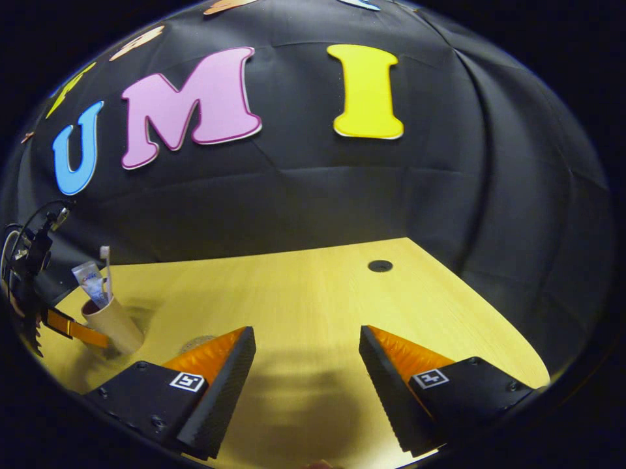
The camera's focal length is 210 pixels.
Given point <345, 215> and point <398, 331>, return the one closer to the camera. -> point <398, 331>
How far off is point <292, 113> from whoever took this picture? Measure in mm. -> 364 mm
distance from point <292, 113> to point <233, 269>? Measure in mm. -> 415 mm
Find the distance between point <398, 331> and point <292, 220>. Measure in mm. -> 348 mm
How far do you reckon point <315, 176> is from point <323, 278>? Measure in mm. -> 243 mm
